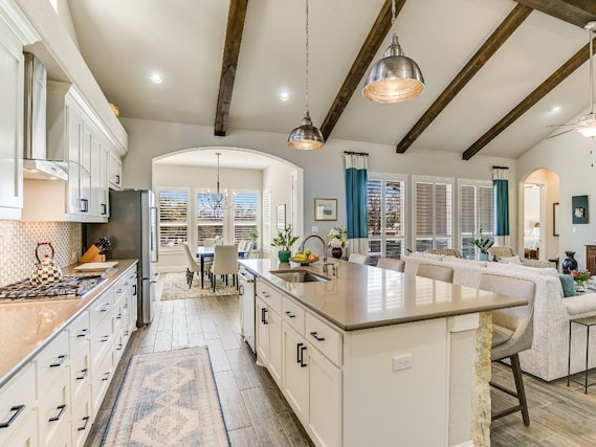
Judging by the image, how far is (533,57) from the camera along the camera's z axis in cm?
556

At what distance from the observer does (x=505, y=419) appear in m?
2.44

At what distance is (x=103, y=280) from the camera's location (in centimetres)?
288

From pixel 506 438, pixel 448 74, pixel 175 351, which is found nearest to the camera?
pixel 506 438

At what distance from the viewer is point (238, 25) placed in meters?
4.11

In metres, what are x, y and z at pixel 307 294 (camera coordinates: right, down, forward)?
(0.06, 0.46, 2.21)

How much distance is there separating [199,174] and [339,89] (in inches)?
226

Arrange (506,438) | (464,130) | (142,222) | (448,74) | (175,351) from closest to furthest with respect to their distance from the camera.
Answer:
1. (506,438)
2. (175,351)
3. (142,222)
4. (448,74)
5. (464,130)

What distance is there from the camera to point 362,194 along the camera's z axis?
7.06m

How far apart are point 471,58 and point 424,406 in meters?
5.52

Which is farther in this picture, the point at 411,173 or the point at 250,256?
the point at 250,256

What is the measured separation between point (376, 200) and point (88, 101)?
559 cm

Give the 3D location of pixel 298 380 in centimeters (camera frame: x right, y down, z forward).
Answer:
(0, 106, 230)

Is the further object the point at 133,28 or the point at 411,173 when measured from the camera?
the point at 411,173

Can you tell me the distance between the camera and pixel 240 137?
628cm

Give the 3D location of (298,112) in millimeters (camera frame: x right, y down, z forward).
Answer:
(7, -1968, 6055)

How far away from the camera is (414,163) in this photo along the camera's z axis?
772 centimetres

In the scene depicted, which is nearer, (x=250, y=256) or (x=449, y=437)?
(x=449, y=437)

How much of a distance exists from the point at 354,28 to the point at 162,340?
15.7 ft

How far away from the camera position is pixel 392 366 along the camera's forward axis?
175cm

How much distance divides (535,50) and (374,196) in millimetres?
3703

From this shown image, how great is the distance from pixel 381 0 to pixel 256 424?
4.89 m

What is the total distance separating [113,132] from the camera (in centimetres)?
440
